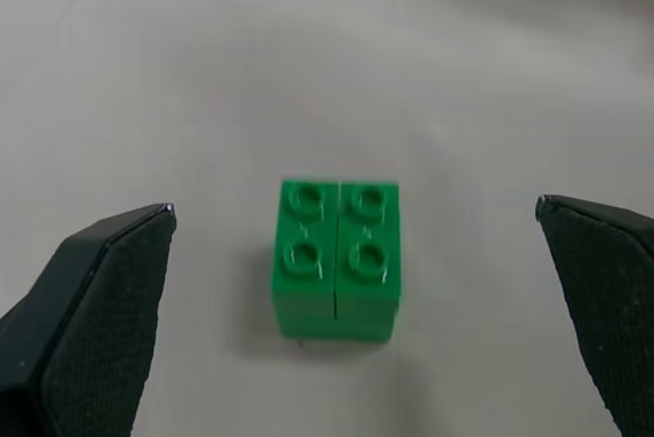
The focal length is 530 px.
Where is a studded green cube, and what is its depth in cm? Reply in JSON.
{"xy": [335, 263], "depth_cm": 13.2}
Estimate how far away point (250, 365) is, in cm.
14.8
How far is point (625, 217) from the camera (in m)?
0.08
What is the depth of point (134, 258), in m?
0.08
